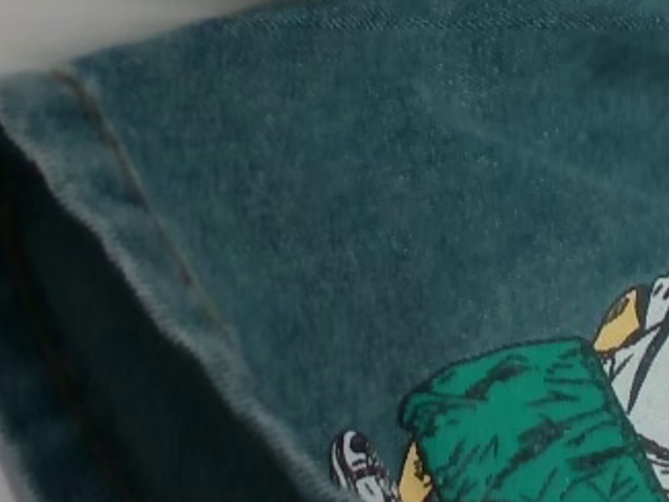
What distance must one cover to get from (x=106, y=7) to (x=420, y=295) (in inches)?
2.93

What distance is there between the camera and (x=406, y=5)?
245 millimetres

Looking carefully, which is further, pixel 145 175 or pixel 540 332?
pixel 540 332

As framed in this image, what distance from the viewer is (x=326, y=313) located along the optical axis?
0.709ft

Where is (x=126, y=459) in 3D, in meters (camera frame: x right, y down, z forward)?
(-0.031, 0.031, 0.186)

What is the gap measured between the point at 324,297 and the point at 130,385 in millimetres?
44

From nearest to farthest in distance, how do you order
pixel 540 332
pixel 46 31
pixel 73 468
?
pixel 73 468 < pixel 46 31 < pixel 540 332

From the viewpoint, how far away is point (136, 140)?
198mm

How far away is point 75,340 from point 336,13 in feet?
0.27

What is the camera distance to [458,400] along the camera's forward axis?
22.3cm

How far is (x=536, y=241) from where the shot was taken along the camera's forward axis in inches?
9.86

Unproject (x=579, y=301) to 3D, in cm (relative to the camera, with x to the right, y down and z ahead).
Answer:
(4.9, 1.0, 25.1)

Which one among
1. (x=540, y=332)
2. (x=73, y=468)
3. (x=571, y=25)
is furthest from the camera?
(x=571, y=25)

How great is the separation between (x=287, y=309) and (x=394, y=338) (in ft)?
0.07

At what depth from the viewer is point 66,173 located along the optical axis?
18.5 centimetres

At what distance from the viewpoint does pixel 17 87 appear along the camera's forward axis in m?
0.18

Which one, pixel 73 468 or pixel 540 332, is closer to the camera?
pixel 73 468

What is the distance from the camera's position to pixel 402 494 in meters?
0.21

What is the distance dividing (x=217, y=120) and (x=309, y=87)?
23mm

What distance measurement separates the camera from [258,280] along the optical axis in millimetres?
211

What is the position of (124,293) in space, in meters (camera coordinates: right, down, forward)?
(-0.031, 0.006, 0.187)

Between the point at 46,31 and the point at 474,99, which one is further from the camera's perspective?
the point at 474,99
